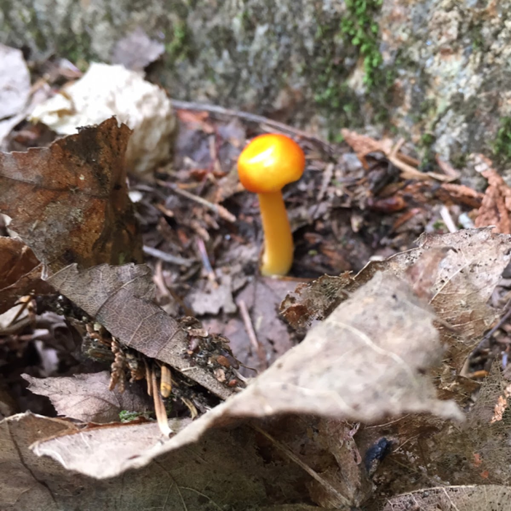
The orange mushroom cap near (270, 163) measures 1.5 cm across.
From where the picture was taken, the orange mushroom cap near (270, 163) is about 15.8 cm away.
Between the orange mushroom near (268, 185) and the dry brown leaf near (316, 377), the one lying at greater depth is the orange mushroom.
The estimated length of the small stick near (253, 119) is 4.8 cm.
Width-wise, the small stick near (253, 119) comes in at 0.2 cm.
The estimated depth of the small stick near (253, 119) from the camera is 19.9 cm.
